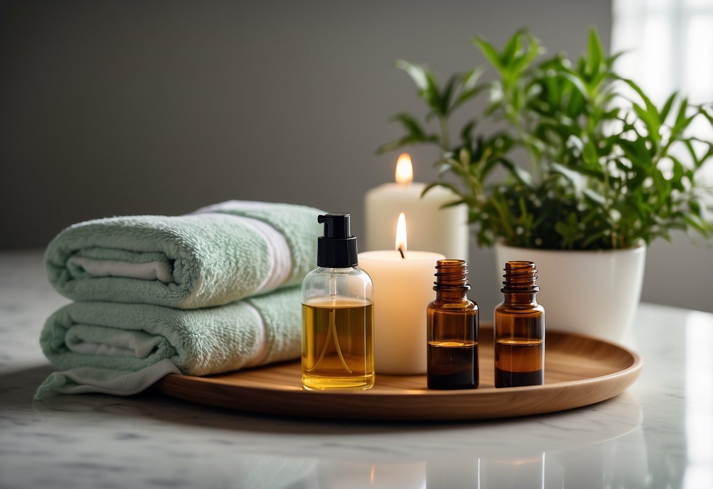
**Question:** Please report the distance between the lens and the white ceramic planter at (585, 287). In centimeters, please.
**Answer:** Around 103.9 centimeters.

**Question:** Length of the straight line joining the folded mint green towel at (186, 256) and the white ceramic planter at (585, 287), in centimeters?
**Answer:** Around 36.7 centimeters.

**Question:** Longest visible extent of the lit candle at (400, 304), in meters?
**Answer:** Around 0.122 meters.

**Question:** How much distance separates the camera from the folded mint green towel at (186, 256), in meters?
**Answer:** Around 0.869 meters.

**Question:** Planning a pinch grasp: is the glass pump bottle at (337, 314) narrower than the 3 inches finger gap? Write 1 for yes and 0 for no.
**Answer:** 1

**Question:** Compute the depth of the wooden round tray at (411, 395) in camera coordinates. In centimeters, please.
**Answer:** Around 81.1 centimeters.

